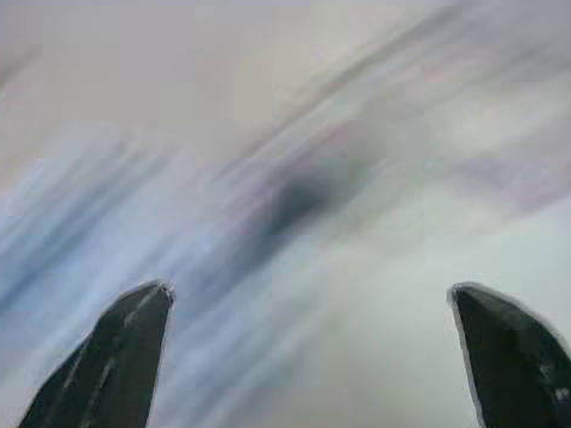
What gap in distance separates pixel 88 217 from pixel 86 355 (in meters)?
0.265

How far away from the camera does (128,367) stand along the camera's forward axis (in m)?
0.080

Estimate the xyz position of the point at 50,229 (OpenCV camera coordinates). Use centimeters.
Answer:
(-15.4, 1.0, 31.6)

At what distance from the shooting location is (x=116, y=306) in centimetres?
8.9

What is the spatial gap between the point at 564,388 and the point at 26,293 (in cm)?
28.9

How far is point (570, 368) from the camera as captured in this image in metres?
0.076

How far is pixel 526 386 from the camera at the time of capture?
0.261 ft

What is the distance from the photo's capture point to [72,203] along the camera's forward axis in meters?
0.328

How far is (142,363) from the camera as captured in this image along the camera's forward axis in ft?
0.288

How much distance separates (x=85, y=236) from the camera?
313mm

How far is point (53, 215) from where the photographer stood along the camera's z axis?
323 mm

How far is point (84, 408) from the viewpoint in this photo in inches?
2.63

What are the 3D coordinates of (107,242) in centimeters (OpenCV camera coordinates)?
(-11.4, 1.8, 30.9)

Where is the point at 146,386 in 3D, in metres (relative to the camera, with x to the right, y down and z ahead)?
(-0.026, 0.033, 0.091)
